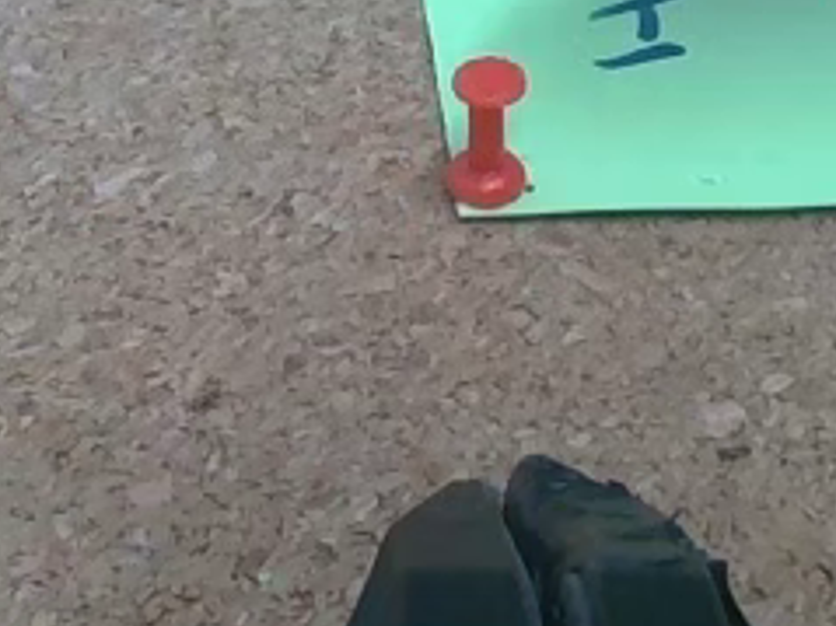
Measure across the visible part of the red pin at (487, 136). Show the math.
True size ≈ 1.5 cm
Opposite edges: (487, 57), (487, 208)
Size in the image = 208 - 57 = 151 px
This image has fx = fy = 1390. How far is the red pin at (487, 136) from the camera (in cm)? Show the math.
Depth = focal length * true size / size in the image = 1390 * 1.5 / 151 = 13.8 cm
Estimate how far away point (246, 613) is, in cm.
10.5
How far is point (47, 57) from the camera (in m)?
0.150
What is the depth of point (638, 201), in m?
0.139
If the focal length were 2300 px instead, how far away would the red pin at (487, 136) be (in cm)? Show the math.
Depth = focal length * true size / size in the image = 2300 * 1.5 / 151 = 22.8 cm
